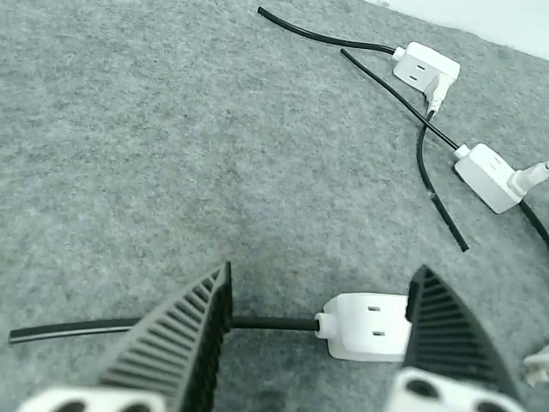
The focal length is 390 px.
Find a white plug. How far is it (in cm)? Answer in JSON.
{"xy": [364, 326], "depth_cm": 18.1}
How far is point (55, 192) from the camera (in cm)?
18.7
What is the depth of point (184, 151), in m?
0.23
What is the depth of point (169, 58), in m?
0.27
